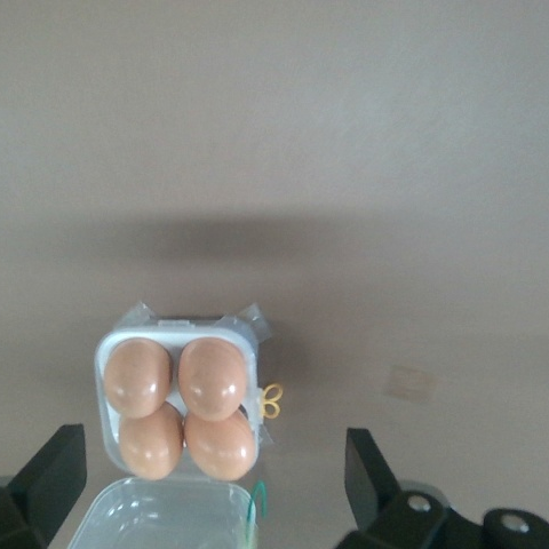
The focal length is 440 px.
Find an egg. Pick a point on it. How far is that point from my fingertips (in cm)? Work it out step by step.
Where the fingertips would meet: at (219, 437), depth ≈ 16.4 cm
Egg: at (137, 372), depth ≈ 25.7 cm
Forward = object depth - fingertip depth = 25.7 - 16.4 = 9.3 cm
Right of the fingertips ≈ -5.4 cm
Down from the fingertips ≈ -0.4 cm
Total distance = √(forward² + right² + down²) = √(9.3² + (-5.4)² + (-0.4)²) = 10.8 cm
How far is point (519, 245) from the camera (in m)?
0.26
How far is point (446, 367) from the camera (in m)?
0.28
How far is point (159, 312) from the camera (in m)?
0.30
